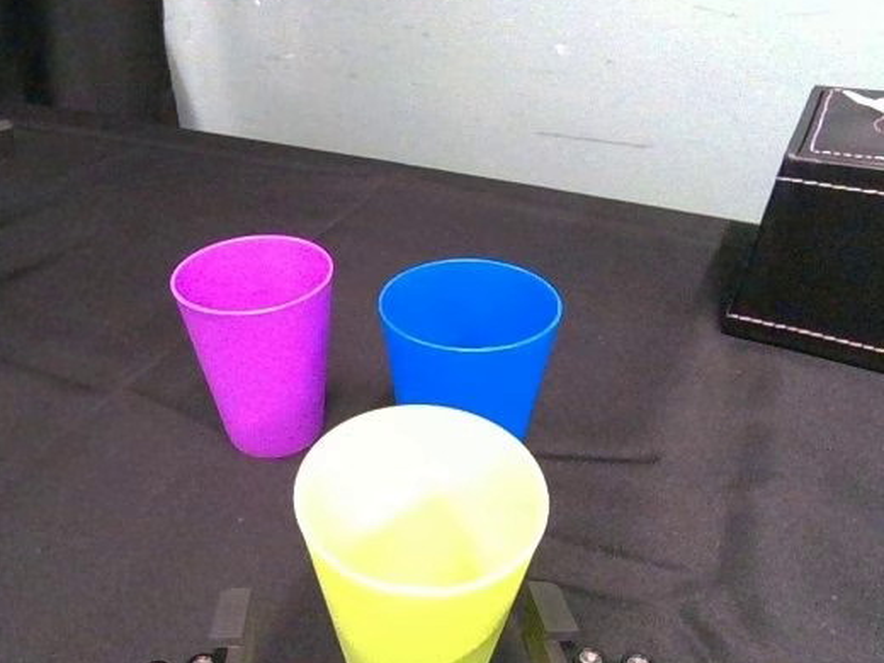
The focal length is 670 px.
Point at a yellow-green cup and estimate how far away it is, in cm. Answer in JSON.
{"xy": [420, 553], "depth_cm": 20.9}
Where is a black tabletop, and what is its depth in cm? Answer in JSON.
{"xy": [16, 451], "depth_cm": 31.0}
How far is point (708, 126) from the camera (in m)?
0.66
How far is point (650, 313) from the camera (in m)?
0.37
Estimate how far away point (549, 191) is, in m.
0.51
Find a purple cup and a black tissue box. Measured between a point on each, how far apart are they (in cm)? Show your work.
Purple cup: pixel (255, 340), depth ≈ 24.7 cm
Black tissue box: pixel (816, 230), depth ≈ 30.4 cm
Offset in the image plane ≈ 25.5 cm
Depth offset = 30.4 - 24.7 = 5.7 cm
Total distance = sqrt(offset in the image plane^2 + depth offset^2) = sqrt(25.5^2 + 5.7^2) = 26.1 cm
